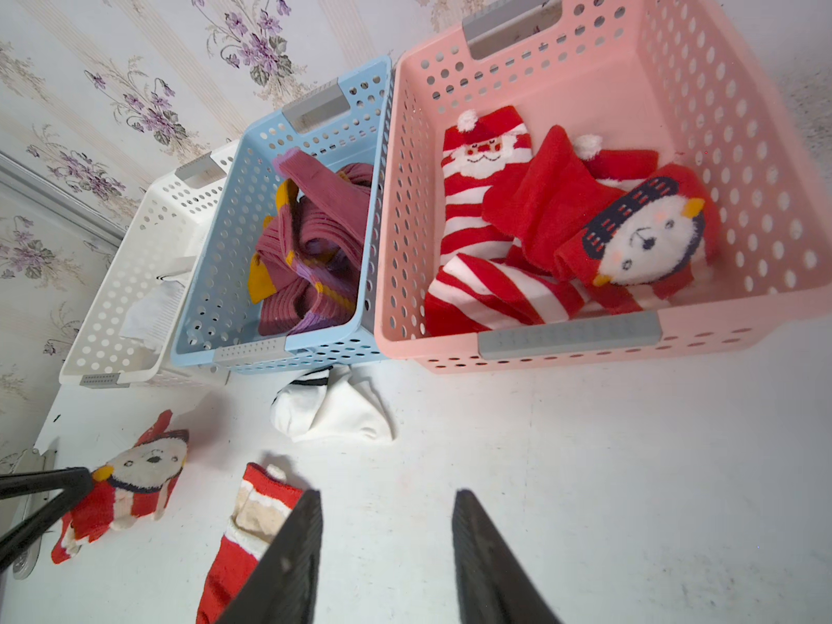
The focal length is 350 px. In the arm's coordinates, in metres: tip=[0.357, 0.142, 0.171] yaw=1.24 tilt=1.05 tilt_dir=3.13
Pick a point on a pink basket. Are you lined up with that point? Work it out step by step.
Pink basket: pixel (642, 72)
Going straight down, the gripper lands at: (504, 516)
Error right in the picture ≈ 0.167 m
Error up in the picture ≈ 0.315 m
Picture right, in the arm's axes = (cos(yaw), sin(yaw)) = (cos(1.24), sin(1.24)) = (0.325, 0.946)
Picture up, in the arm's axes = (-sin(yaw), cos(yaw)) = (-0.946, 0.325)
Move = error right × picture right + error up × picture up = 0.167 × (0.325, 0.946) + 0.315 × (-0.946, 0.325) = (-0.244, 0.260) m
Target = tip + move = (0.357, 0.142) + (-0.244, 0.260) = (0.113, 0.402) m
Length of the move = √((-0.244)² + 0.260²) = 0.357 m
Lined up (within 0.02 m)? 0.357 ≥ 0.02, so no
